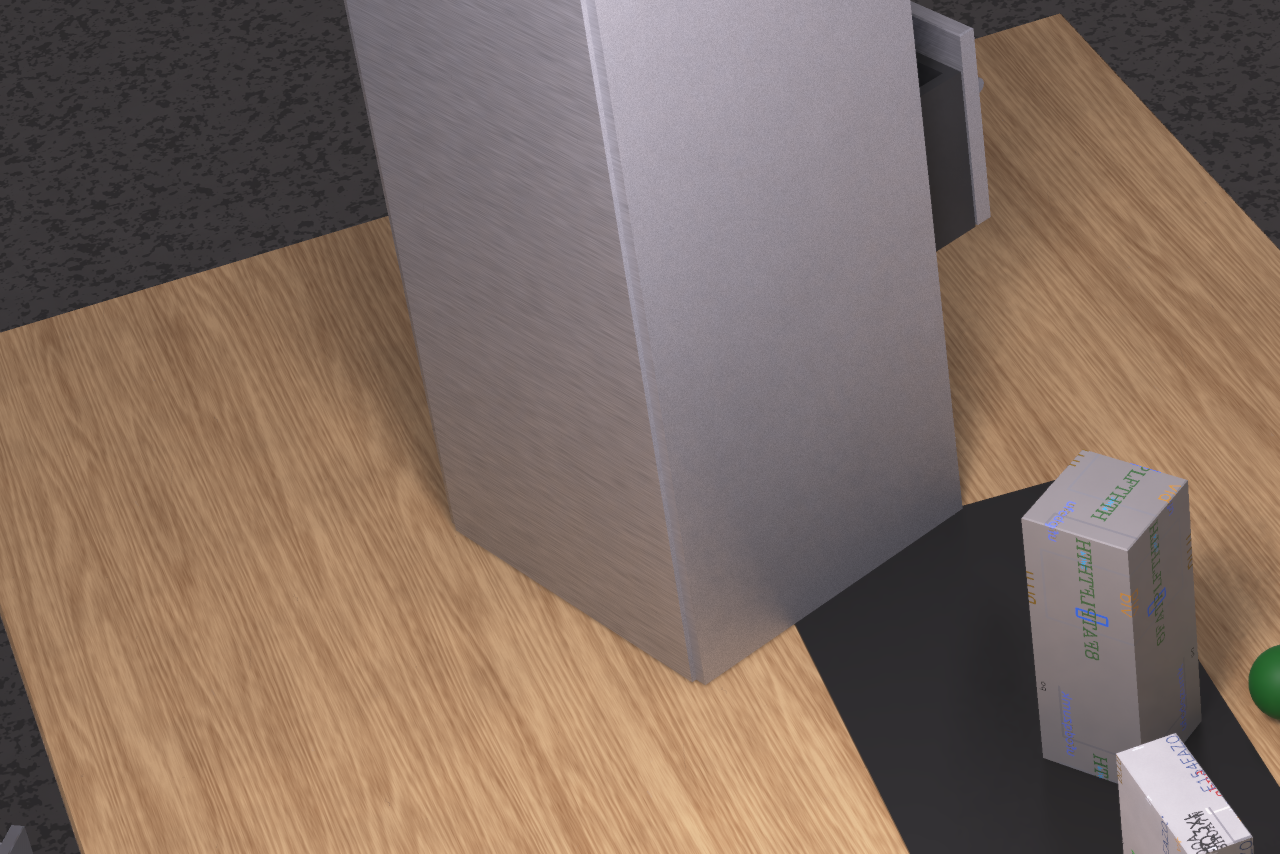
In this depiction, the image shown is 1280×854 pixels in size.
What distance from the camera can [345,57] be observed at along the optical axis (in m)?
4.560

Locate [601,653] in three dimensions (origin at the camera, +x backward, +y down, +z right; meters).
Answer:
(-2.407, 0.145, -0.025)

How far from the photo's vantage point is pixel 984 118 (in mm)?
2851

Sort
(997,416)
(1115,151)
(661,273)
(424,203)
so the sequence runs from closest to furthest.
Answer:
(661,273) < (424,203) < (997,416) < (1115,151)

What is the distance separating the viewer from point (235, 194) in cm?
434.4

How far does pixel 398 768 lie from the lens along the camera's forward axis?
7.692 ft

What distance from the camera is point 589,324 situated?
2.244m

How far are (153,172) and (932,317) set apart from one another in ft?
7.156

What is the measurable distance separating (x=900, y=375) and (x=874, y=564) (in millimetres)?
136

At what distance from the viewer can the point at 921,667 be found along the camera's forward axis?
2351 mm

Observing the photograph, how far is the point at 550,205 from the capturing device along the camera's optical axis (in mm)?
2210

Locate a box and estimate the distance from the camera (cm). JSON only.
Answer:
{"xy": [1111, 611], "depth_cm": 215.9}

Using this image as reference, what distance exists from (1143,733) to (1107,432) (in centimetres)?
36.0

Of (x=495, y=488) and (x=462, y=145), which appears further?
(x=495, y=488)

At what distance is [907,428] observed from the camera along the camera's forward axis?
2.401m

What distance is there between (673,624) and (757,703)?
7.2 centimetres

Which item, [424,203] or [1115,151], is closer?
[424,203]

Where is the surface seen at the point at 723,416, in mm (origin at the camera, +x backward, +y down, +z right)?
(-2276, -6, 51)
